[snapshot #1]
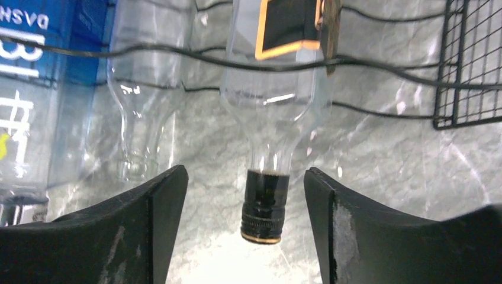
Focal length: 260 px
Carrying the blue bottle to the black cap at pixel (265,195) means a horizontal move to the right in the frame.
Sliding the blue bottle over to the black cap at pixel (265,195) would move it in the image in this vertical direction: down.
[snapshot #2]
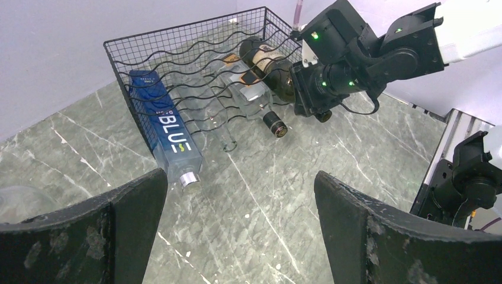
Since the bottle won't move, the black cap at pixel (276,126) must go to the left in the image to meet it.
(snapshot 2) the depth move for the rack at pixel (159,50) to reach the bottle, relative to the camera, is closer
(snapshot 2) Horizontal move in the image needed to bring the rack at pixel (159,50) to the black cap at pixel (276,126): right.
